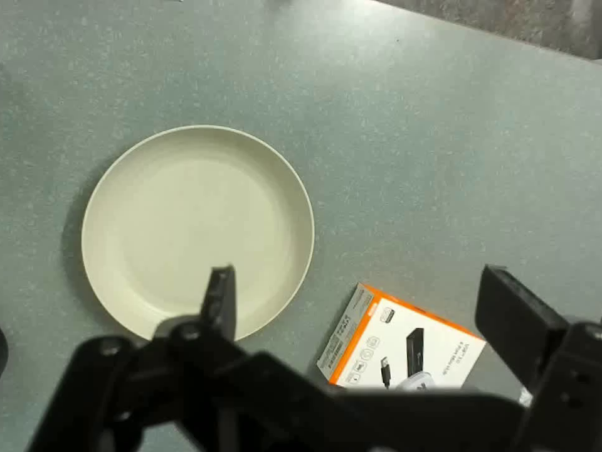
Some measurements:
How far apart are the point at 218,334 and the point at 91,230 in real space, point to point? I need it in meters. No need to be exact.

About 0.40 m.

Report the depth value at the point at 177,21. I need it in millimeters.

Looks like 460 mm.

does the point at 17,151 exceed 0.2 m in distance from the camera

Yes.

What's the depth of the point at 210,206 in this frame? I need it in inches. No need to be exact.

Somewhere near 20 in.

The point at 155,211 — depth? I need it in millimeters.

The camera is 496 mm from the point at 155,211.

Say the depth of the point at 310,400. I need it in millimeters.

It's about 85 mm away.

